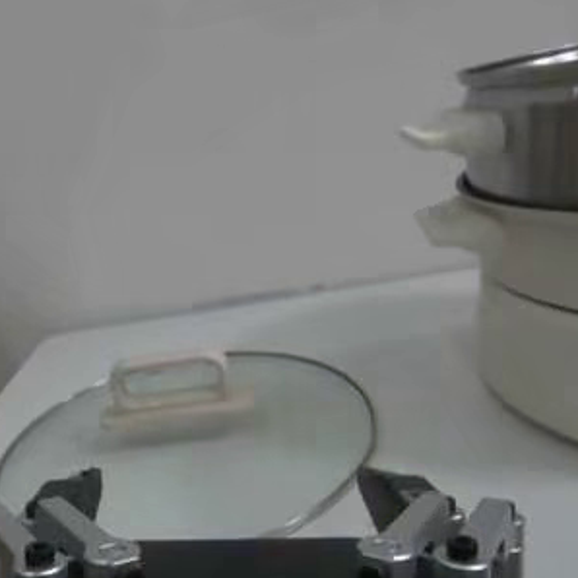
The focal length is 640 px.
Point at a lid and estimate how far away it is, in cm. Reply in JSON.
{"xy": [227, 439], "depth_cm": 47.0}
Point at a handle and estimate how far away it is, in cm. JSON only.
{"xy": [466, 130], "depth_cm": 36.8}
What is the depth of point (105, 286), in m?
0.768
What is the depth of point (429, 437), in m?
0.425
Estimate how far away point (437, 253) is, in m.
0.718
